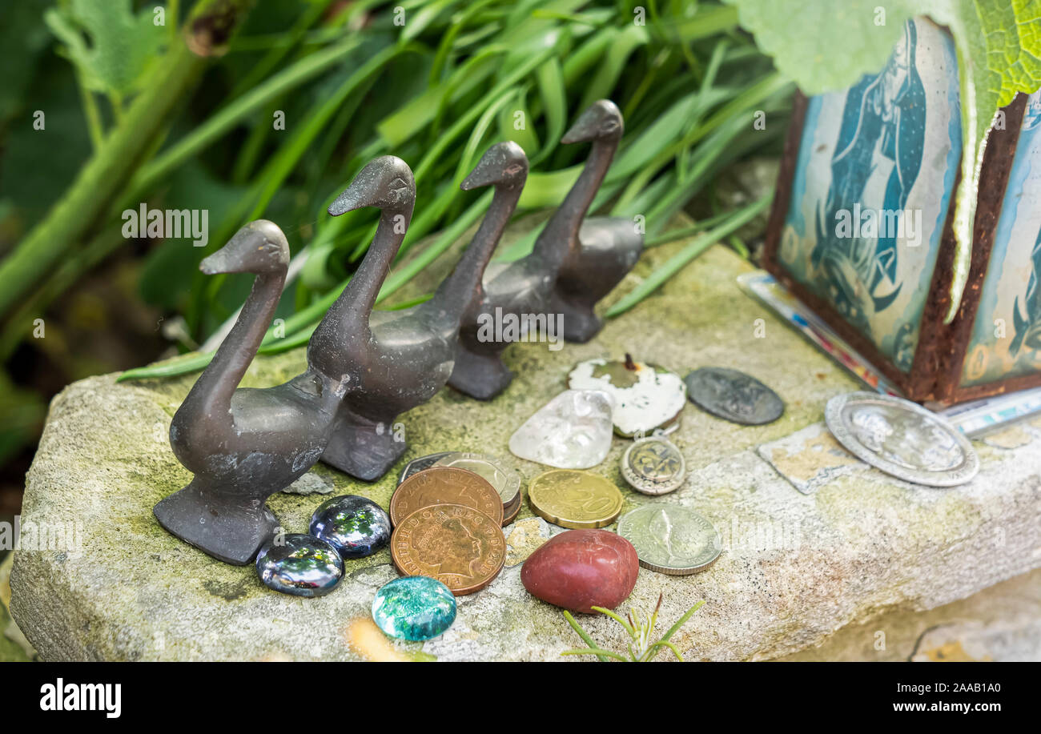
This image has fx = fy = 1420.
In this picture, how far from the camera is the small plant sprout? Answer: Around 30.6 cm
I want to know how far the copper penny coin at 450,547 is from the red polished stone at 582,570. Answer: Around 3.3 cm
The small plant sprout at 635,634 is how far from the bronze goose figurine at 243,419? Answer: Around 9.6 cm
Measure the red polished stone for me, longest side. Answer: Around 2.6 cm
Let me know the length of the copper penny coin at 450,547. Answer: Around 2.6 cm
Compute the real length of the bronze goose figurine at 243,419. Answer: Around 7.3 cm
